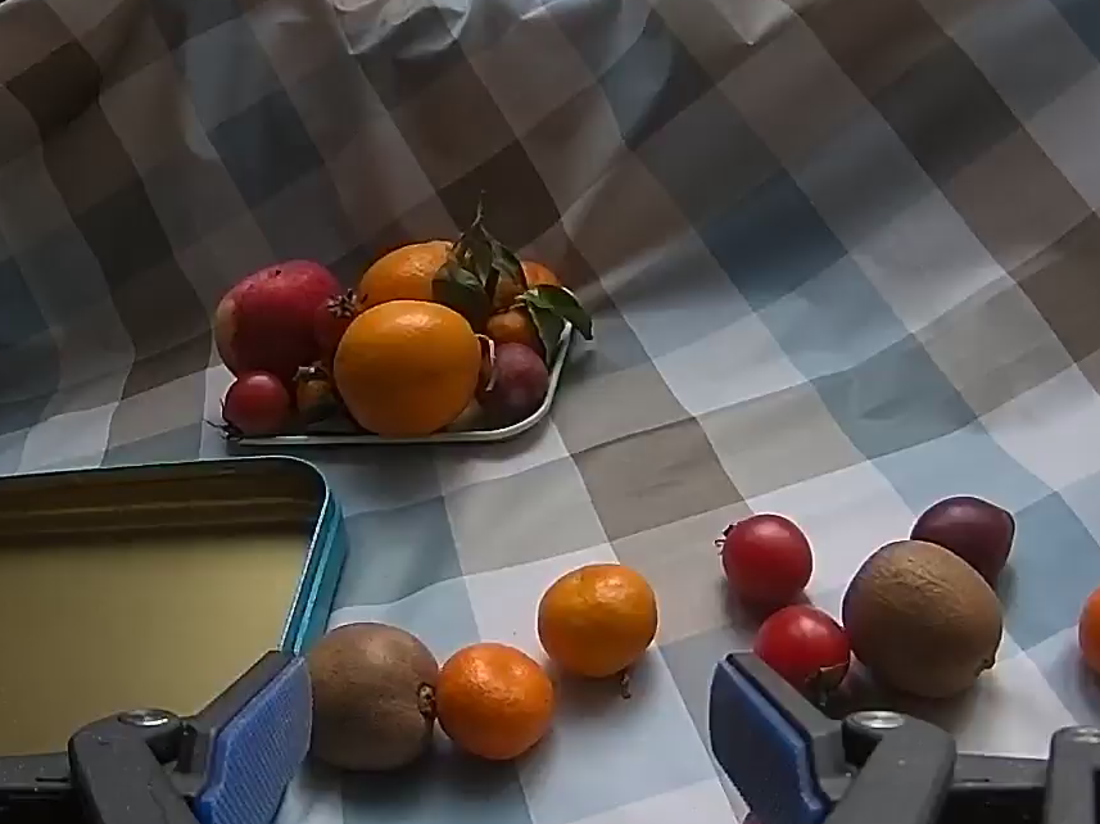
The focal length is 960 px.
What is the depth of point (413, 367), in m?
0.418
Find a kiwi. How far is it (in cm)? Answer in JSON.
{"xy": [371, 693], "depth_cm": 29.4}
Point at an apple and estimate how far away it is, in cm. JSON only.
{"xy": [279, 315], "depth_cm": 46.5}
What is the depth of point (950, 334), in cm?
42.1
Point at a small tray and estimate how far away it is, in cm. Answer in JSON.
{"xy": [503, 433], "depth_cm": 44.0}
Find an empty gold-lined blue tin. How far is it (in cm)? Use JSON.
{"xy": [324, 511], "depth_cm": 37.8}
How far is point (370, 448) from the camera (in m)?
0.463
